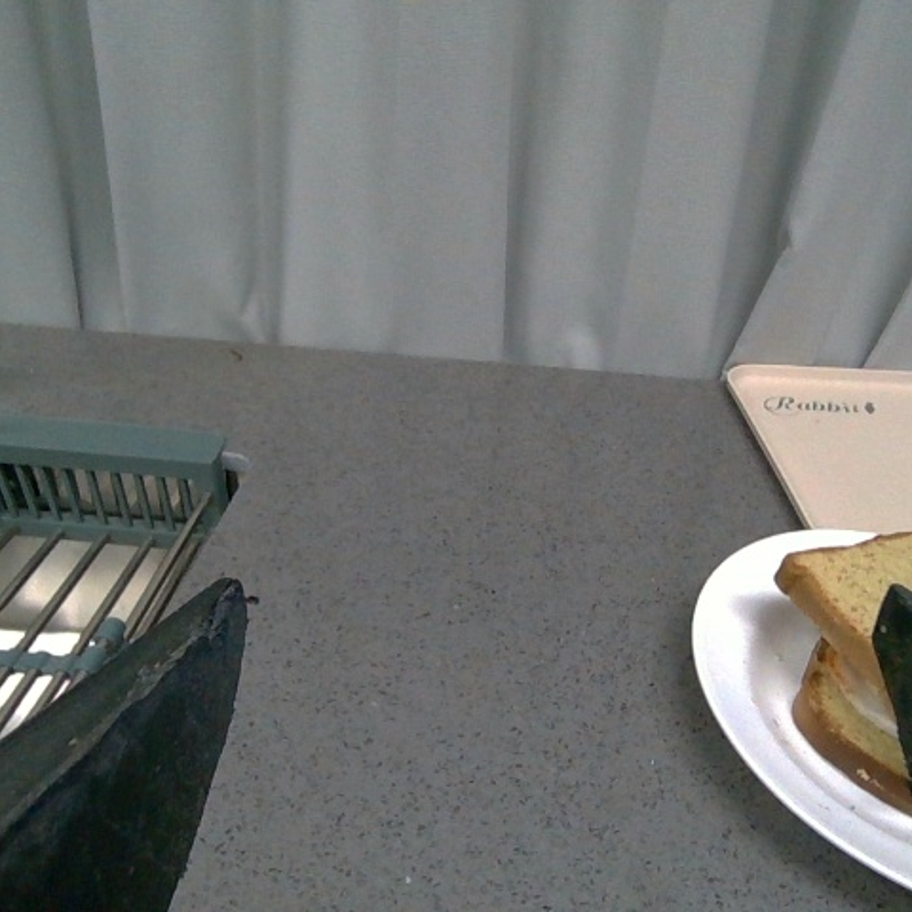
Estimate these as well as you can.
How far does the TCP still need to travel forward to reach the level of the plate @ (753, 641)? about 8.8 in
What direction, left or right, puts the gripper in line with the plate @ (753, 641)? right
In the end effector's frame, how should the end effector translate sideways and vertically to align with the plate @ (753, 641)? right by 5.3 in, down by 8.3 in
